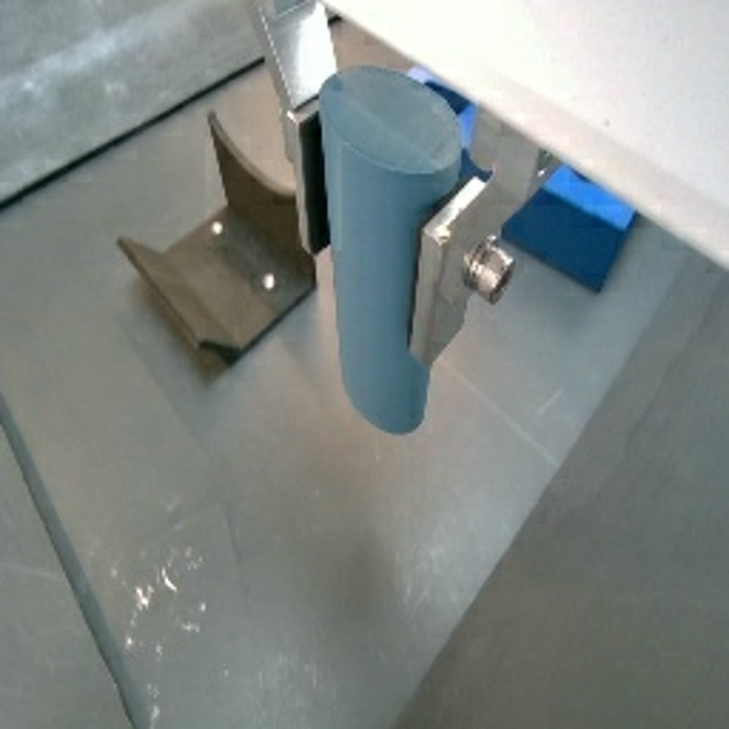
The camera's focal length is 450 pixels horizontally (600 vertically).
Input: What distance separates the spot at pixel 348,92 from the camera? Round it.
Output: around 12 centimeters
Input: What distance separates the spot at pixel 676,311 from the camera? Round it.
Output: around 32 centimeters
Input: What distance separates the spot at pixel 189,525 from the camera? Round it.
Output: around 28 centimeters
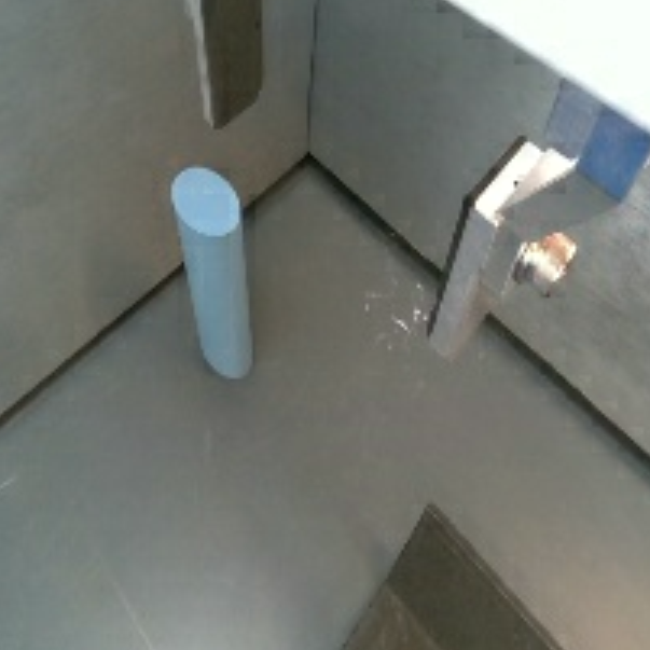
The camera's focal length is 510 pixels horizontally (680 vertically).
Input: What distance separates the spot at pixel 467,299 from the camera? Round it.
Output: around 12 centimeters
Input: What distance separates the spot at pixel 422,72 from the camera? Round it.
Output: around 36 centimeters
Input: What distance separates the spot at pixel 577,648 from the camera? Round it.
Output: around 26 centimeters
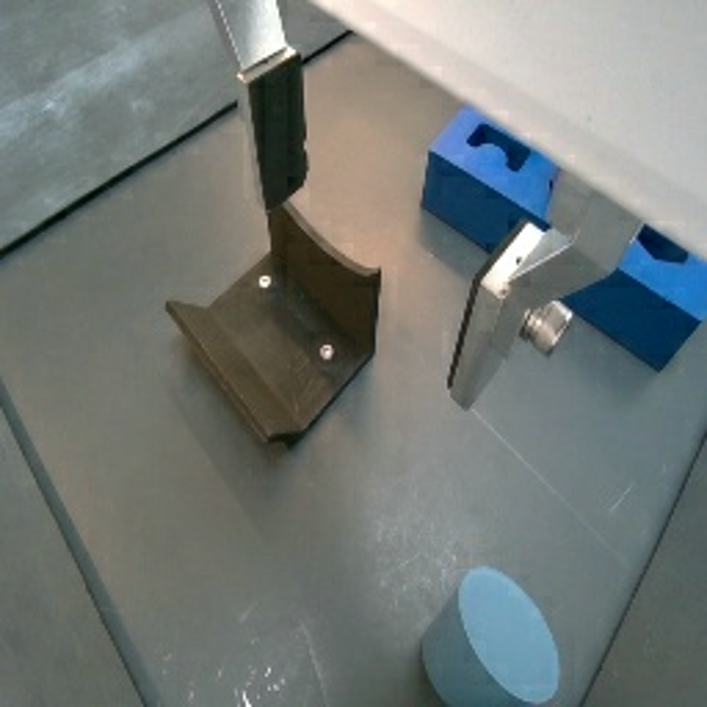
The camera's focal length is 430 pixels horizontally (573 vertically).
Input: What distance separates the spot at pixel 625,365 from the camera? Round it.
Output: around 34 centimeters
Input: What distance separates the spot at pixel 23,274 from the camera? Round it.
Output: around 38 centimeters
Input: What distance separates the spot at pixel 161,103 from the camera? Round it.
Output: around 45 centimeters
